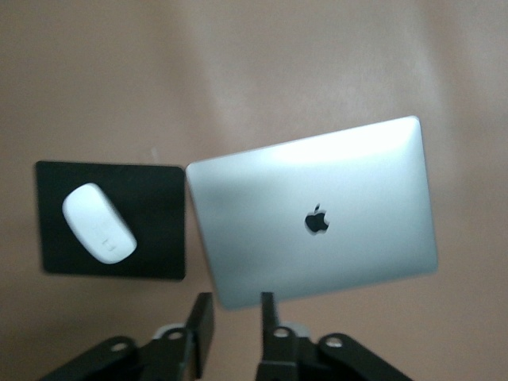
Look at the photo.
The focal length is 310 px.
Q: How much left-right adjustment before the fingers are lined up with the silver-grey laptop at 323,213?
A: right 99 mm
Q: wrist camera vertical offset from the tool axis to the silver-grey laptop at 323,213
A: up 14 mm
Q: After going 500 mm forward, am I still short of the silver-grey laptop at 323,213? (yes/no)
A: no
